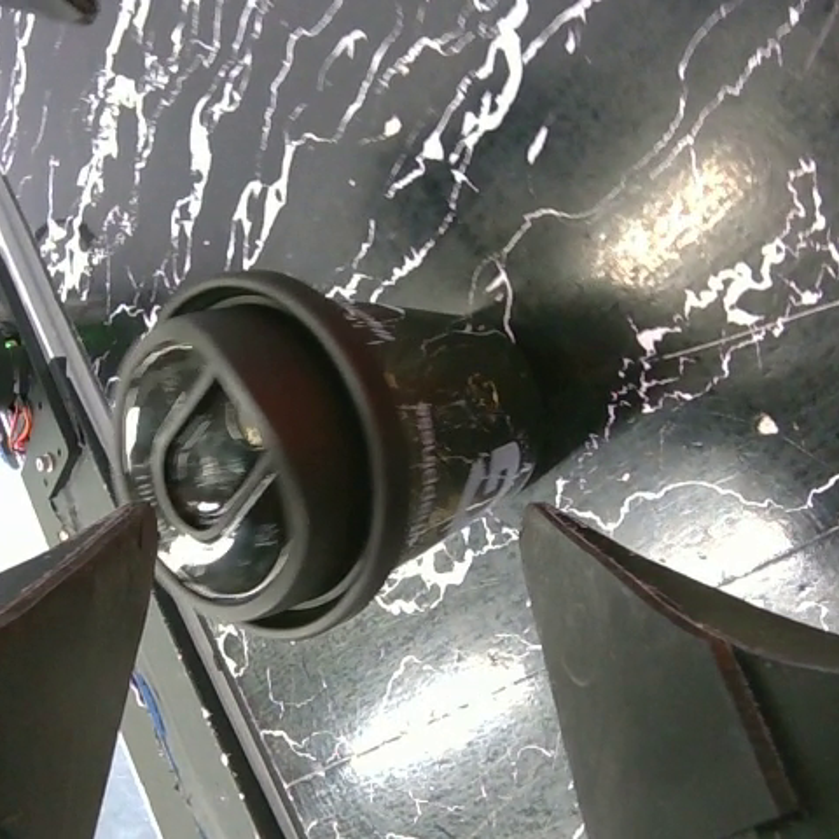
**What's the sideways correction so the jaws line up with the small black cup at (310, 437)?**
0.5 cm left.

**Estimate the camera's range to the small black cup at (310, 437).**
It's 13.5 cm away.

